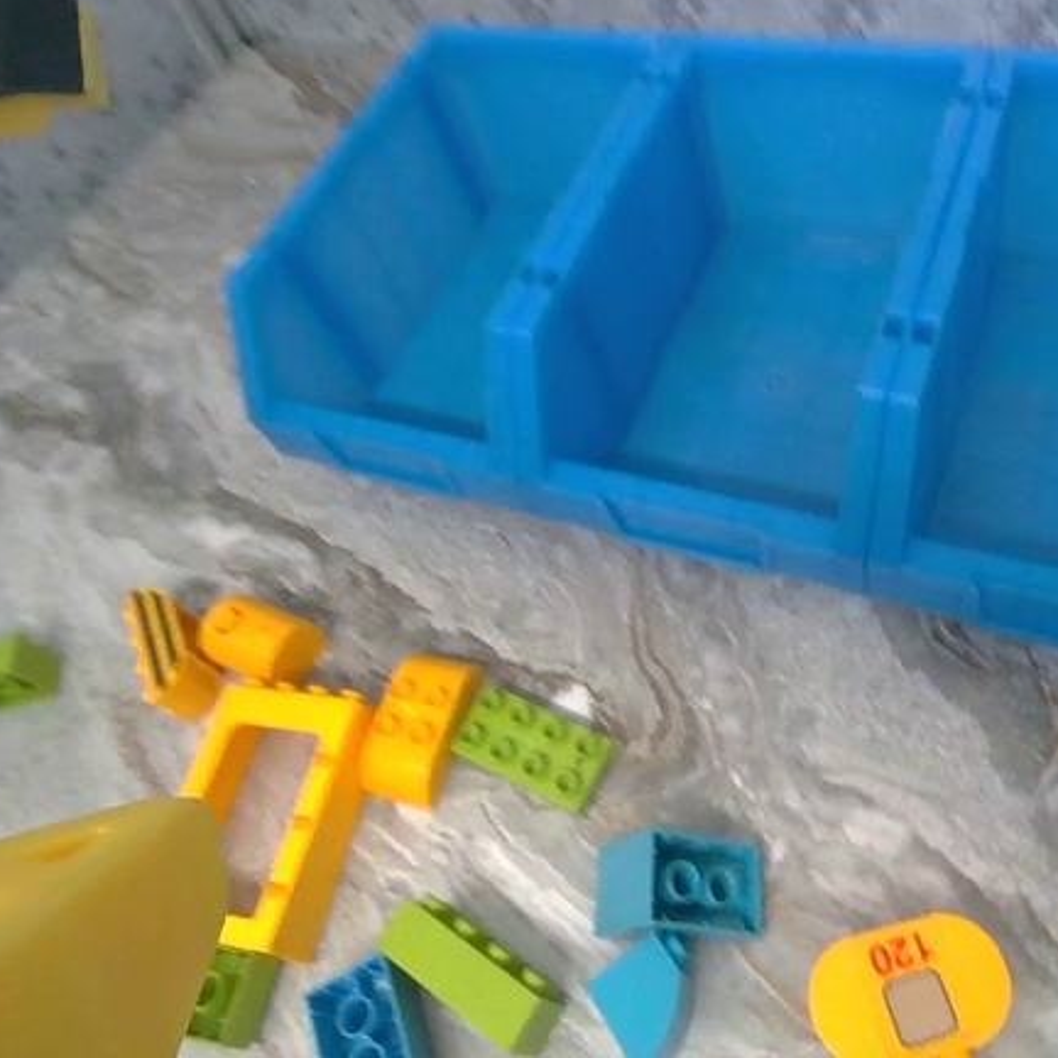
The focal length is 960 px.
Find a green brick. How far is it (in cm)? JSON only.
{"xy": [535, 745], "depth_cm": 39.1}
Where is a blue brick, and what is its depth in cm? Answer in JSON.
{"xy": [677, 885], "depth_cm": 33.9}
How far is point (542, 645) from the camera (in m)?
0.426
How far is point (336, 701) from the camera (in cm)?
39.4
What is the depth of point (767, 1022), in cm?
32.8
